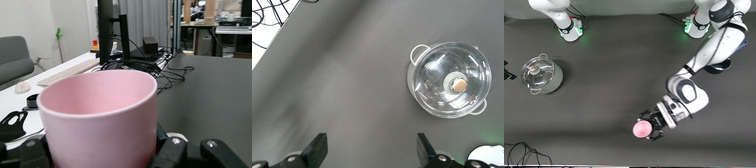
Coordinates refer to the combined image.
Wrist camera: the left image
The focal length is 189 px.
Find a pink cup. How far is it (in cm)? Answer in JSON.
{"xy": [97, 119], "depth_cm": 8.6}
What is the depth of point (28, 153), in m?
0.103
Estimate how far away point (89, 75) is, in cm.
15.5
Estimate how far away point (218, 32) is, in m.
2.136
